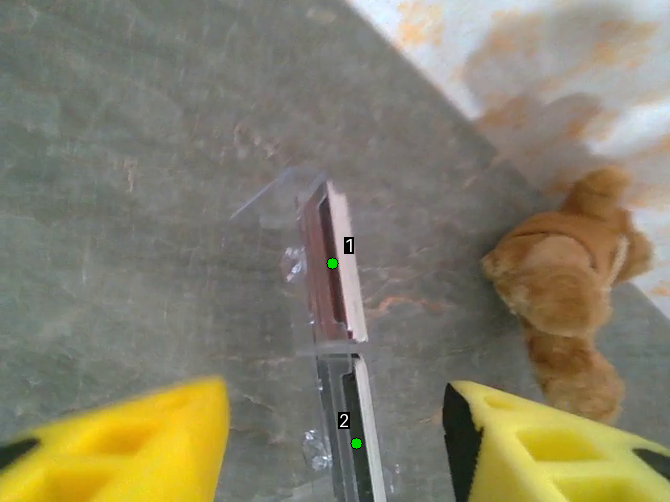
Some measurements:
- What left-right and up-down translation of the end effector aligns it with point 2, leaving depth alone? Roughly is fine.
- The move is 1 centimeter to the right and 11 centimeters down.
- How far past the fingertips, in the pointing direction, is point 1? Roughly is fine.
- About 14 centimeters along the axis.
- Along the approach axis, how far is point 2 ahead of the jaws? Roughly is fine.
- 8 centimeters more.
